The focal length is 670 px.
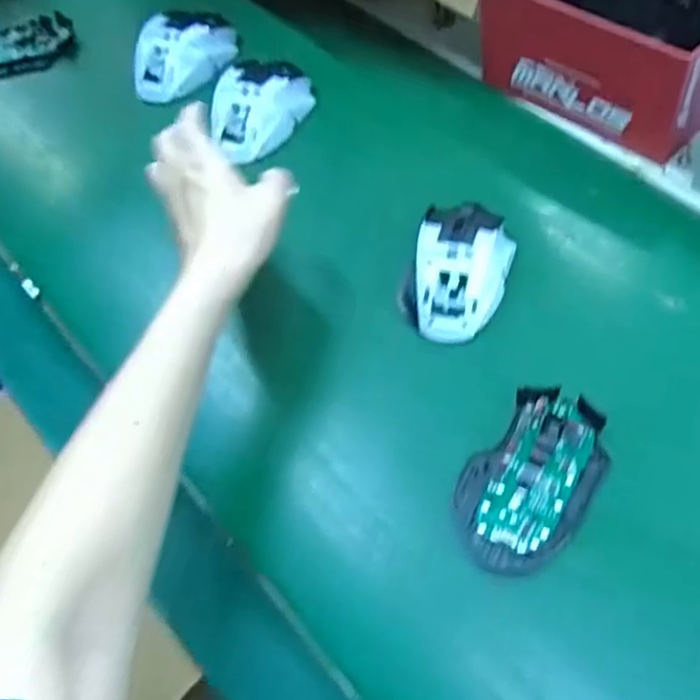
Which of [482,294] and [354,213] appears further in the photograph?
[354,213]

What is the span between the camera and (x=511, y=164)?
54.8 cm

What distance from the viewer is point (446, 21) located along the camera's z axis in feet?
2.183

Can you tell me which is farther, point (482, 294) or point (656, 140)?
point (656, 140)

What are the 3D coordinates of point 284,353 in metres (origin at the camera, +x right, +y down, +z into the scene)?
(-0.042, 0.005, 0.490)

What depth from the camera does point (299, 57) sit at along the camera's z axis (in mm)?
676

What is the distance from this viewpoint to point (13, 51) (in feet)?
2.408

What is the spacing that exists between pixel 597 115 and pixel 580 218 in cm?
8.8

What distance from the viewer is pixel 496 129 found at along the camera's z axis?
0.571 meters

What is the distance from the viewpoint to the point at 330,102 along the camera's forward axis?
0.628 meters

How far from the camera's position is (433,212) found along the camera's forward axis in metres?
0.492

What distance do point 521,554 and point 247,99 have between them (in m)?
0.428

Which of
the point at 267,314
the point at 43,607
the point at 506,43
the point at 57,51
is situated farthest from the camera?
the point at 57,51

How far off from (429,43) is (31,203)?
410 mm

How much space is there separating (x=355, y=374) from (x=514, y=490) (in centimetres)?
15.9

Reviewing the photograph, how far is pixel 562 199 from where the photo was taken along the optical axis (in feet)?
1.708

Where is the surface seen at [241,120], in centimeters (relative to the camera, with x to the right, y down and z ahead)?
(-8.1, -18.2, 59.3)

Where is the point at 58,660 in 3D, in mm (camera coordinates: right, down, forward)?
(-111, 122, 271)

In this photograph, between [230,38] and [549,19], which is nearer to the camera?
[549,19]

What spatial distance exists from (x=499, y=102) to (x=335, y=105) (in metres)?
0.142

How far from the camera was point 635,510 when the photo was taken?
453 mm

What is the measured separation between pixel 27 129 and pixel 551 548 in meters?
0.642

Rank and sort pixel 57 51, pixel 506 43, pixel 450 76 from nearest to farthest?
1. pixel 506 43
2. pixel 450 76
3. pixel 57 51
